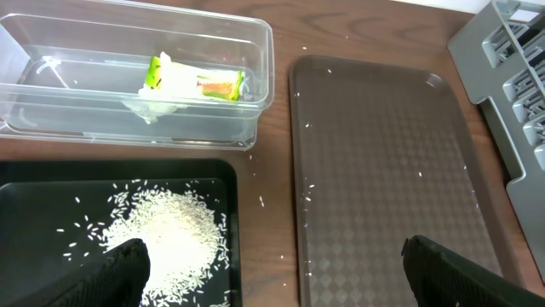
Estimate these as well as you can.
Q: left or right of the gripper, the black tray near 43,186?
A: Left!
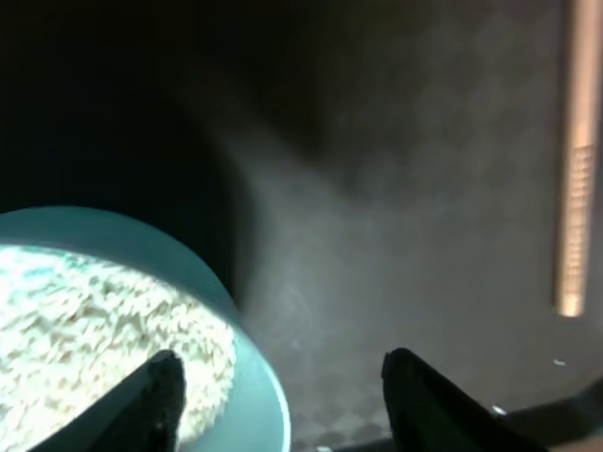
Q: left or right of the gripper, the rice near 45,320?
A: Left!
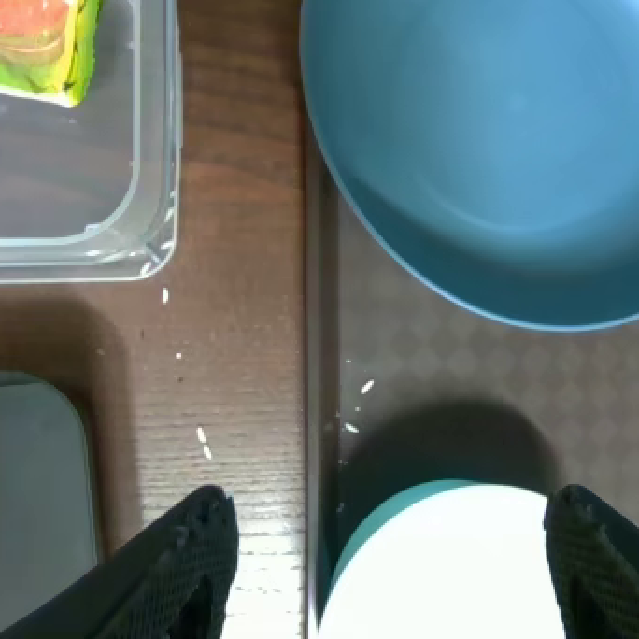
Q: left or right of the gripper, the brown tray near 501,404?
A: Right!
